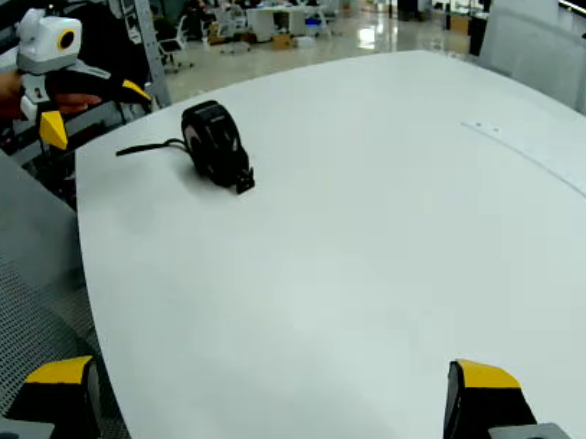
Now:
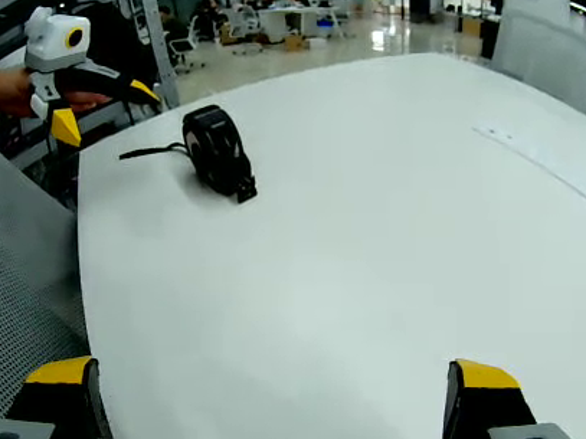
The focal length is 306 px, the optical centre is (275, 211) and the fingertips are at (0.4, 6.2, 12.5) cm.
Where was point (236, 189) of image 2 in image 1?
[235, 180]
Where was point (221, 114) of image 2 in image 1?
[219, 109]
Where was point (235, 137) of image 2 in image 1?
[234, 131]
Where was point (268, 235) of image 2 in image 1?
[268, 224]
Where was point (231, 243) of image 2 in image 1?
[229, 237]
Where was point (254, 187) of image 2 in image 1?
[252, 178]
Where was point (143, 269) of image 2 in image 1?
[146, 261]
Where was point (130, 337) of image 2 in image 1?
[132, 330]
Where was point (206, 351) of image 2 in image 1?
[204, 347]
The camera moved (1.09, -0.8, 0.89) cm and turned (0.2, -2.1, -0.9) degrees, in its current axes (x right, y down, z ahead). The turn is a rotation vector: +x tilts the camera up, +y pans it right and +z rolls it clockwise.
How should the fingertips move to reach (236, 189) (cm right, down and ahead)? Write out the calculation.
Same point in image 1: (235, 180)
Lens distortion: too large to triangulate
Depth ≈ 32.6 cm
Right of the camera = (x - centre x) · depth / focal length = (236 - 275) · 32.6 / 306 = -4.2 cm
Down from the camera = (y - centre y) · depth / focal length = (189 - 211) · 32.6 / 306 = -2.3 cm
Offset = (right, down, depth) - fingertips = (-4.2, -2.3, 32.6) - (0.4, 6.2, 12.5) = (-4.6, -8.5, 20.1) cm
Between the fingers? no
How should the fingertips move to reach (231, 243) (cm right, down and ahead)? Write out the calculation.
Same point in image 1: (229, 237)
Lens distortion: small
Corrected for the turn = (229, 237) rotated by (-0.2, 2.1, 0.9) degrees = (240, 237)
Shift in x = 240 - 231 = 9 px, too small to triangulate
Depth ≈ 27.4 cm
Right of the camera = (x - centre x) · depth / focal length = (231 - 275) · 27.4 / 306 = -3.9 cm
Down from the camera = (y - centre y) · depth / focal length = (243 - 211) · 27.4 / 306 = 2.9 cm
Offset = (right, down, depth) - fingertips = (-3.9, 2.9, 27.4) - (0.4, 6.2, 12.5) = (-4.3, -3.3, 14.9) cm
Between the fingers? no
